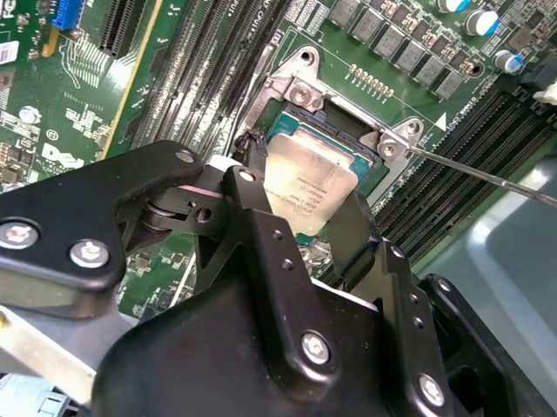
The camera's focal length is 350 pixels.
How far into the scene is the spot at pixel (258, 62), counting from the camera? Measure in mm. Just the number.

139

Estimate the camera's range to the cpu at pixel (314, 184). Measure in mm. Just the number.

154

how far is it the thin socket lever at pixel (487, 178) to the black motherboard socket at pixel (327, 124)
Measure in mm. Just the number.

66

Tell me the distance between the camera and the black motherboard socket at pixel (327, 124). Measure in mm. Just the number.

150

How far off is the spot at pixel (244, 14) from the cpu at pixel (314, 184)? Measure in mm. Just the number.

74

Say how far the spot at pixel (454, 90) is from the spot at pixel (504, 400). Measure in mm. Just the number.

110

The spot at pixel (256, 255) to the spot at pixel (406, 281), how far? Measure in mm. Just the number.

50

